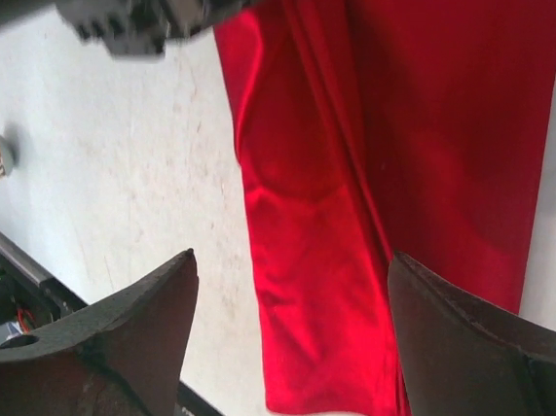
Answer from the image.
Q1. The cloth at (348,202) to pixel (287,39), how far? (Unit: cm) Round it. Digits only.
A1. 8

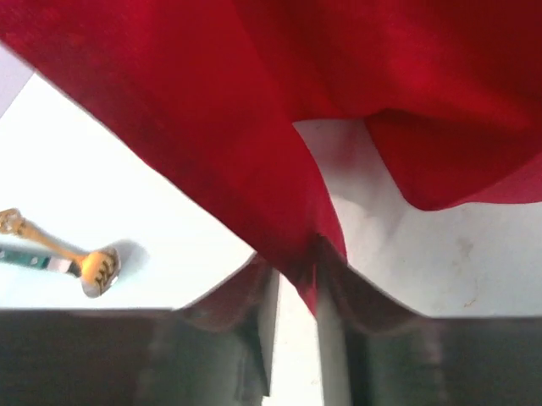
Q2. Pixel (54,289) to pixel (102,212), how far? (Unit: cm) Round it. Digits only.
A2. 8

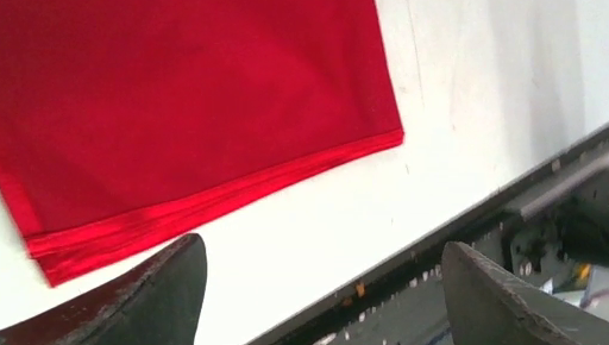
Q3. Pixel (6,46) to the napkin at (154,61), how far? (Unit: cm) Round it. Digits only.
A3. 7

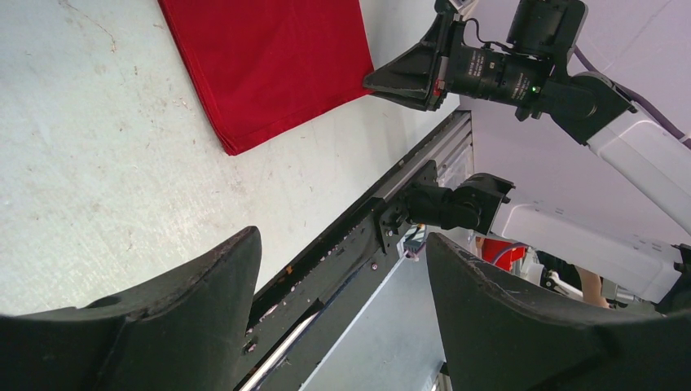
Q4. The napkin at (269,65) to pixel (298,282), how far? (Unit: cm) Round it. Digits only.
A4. 23

